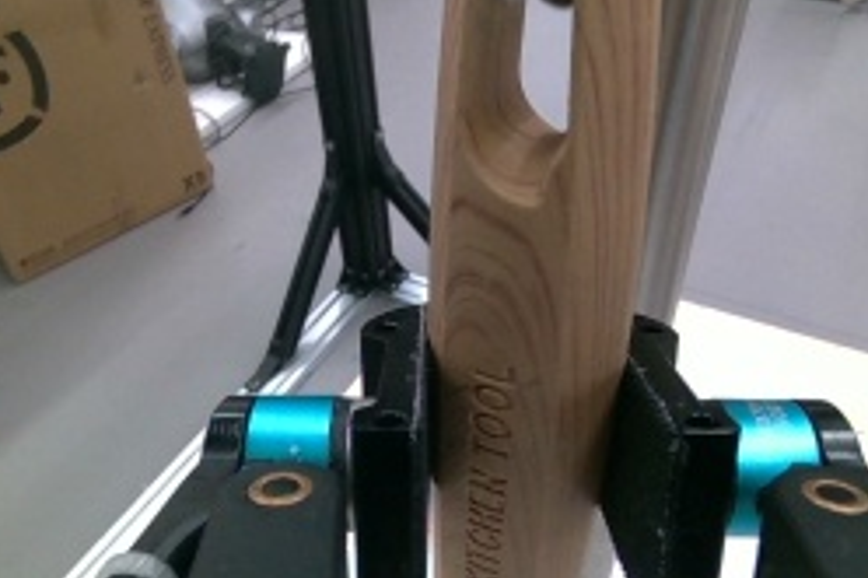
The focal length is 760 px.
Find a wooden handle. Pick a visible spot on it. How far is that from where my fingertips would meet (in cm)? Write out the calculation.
Where the fingertips would meet: pixel (507, 375), depth ≈ 11.2 cm
Wooden handle: pixel (537, 317), depth ≈ 8.7 cm
Ahead = object depth - fingertip depth = 8.7 - 11.2 = -2.5 cm
Right of the fingertips ≈ 0.1 cm
Down from the fingertips ≈ -0.8 cm
Distance = √(ahead² + right² + down²) = √((-2.5)² + 0.1² + (-0.8)²) = 2.6 cm
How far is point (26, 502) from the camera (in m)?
1.233
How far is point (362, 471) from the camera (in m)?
0.080
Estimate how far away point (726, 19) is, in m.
0.114
